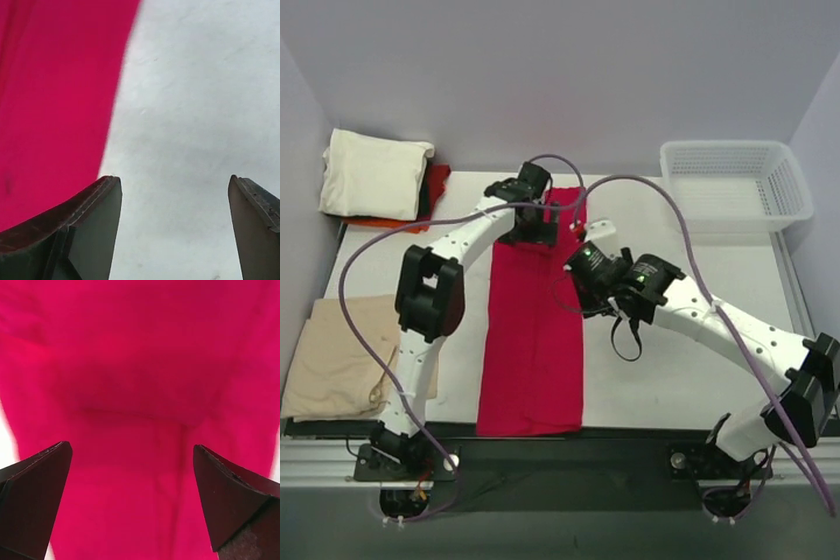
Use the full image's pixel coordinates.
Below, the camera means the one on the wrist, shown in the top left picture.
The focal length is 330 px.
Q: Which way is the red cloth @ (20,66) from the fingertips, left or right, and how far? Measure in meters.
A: Left 0.139 meters
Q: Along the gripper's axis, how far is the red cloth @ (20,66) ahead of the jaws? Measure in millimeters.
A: 159 millimeters
